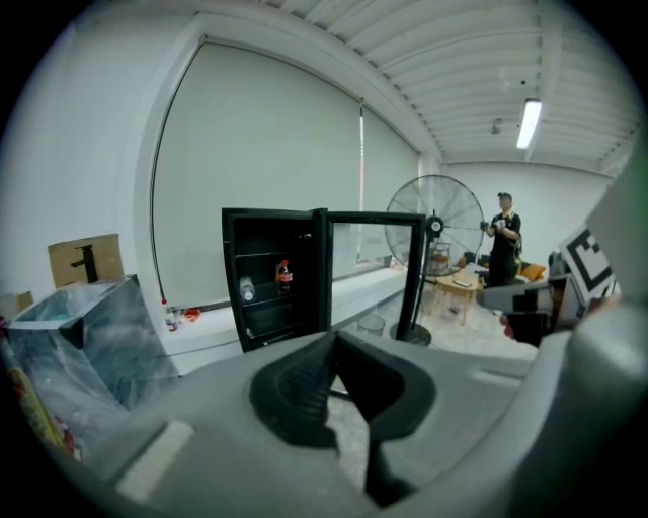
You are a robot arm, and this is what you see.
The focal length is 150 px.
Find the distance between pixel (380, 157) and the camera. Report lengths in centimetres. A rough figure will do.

178

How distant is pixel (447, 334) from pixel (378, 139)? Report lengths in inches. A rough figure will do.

99

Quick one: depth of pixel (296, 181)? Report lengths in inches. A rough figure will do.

46

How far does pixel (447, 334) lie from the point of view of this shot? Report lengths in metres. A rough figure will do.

1.29

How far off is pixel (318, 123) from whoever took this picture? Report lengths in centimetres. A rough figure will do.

118

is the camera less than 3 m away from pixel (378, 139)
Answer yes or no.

Yes

